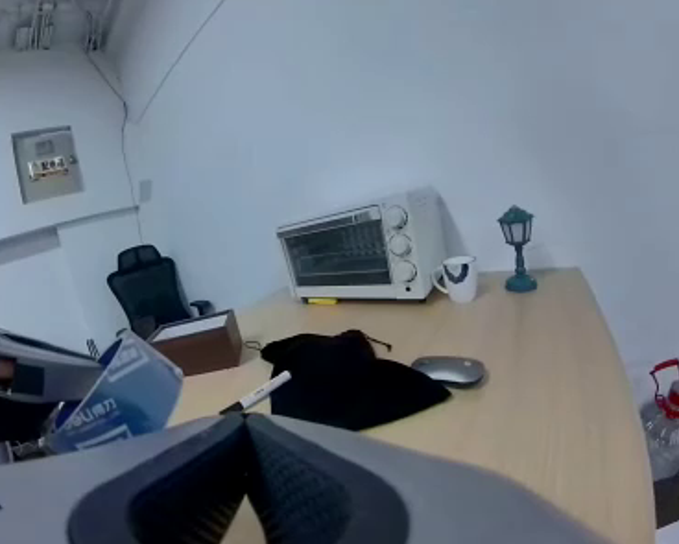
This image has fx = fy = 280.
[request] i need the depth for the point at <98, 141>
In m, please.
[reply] 1.526 meters
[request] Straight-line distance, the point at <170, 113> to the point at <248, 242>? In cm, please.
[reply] 101.4 centimeters
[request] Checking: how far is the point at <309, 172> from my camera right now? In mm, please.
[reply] 1038 millimeters
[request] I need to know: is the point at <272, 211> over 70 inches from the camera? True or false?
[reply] False
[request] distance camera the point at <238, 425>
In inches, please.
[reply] 3.5 inches
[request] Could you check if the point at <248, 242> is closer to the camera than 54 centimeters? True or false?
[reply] False
